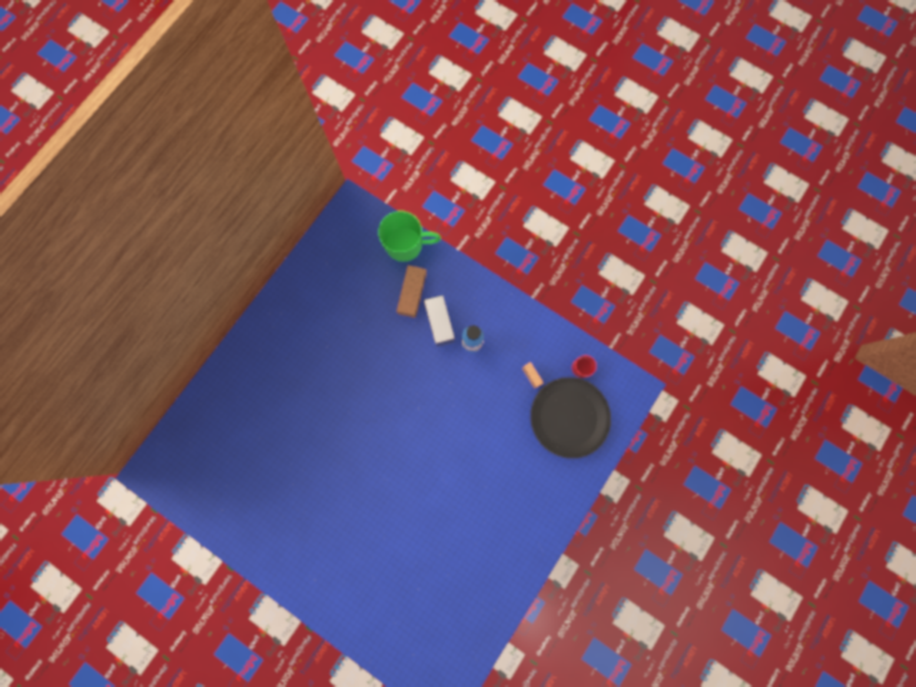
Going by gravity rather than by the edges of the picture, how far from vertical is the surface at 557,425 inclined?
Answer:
90°
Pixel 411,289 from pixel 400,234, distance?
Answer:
0.153 m
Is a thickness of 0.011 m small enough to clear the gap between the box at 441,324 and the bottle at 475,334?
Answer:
yes
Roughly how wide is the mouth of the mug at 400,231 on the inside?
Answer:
0.093 m
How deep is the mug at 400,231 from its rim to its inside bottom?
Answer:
0.076 m
